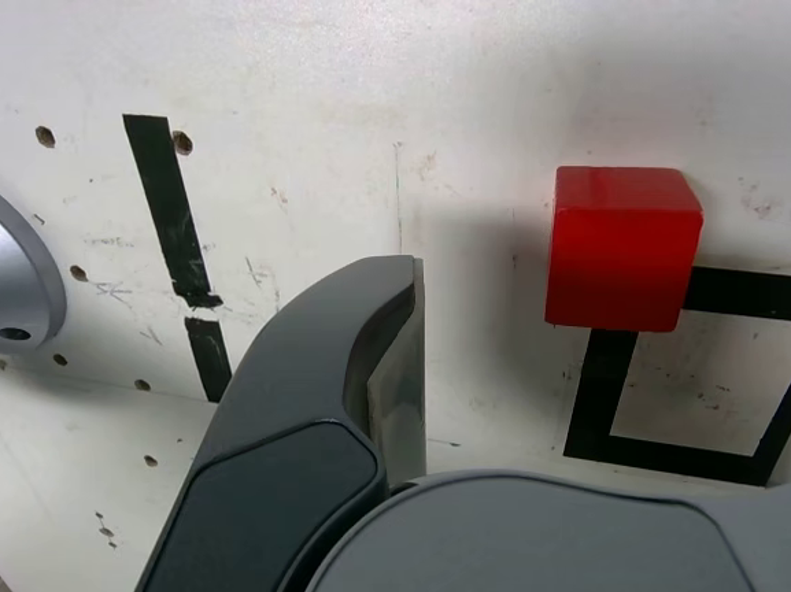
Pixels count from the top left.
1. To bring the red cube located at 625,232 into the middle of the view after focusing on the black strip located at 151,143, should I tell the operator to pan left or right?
Right
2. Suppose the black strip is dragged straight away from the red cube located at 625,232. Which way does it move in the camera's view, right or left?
Left
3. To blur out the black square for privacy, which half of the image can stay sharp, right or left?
Left
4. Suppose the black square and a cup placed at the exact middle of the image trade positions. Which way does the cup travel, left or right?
Right
